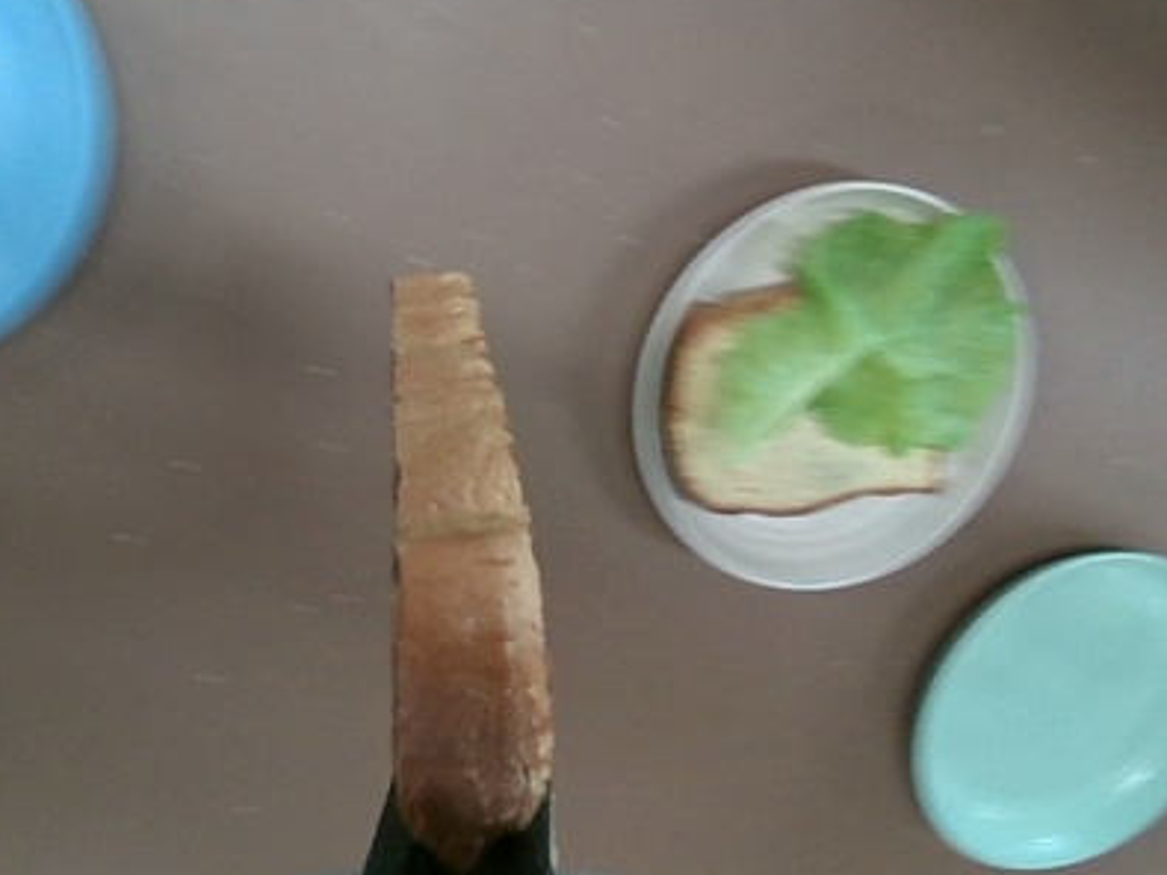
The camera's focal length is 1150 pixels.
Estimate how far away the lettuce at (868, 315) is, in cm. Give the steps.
Physical span ~ 10.5 cm
Edge pixels: (868, 214), (868, 444)
Apparent span = 444 - 214 = 230 px
Distance = focal length * physical span / apparent span = 1150 * 10.5 / 230 = 52.5 cm
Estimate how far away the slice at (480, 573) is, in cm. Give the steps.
Physical span ~ 1.6 cm
Edge pixels: (397, 573), (536, 573)
Apparent span = 536 - 397 = 139 px
Distance = focal length * physical span / apparent span = 1150 * 1.6 / 139 = 13.2 cm
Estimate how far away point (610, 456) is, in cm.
54.2
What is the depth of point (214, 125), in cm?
45.6
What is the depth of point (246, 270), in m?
0.48
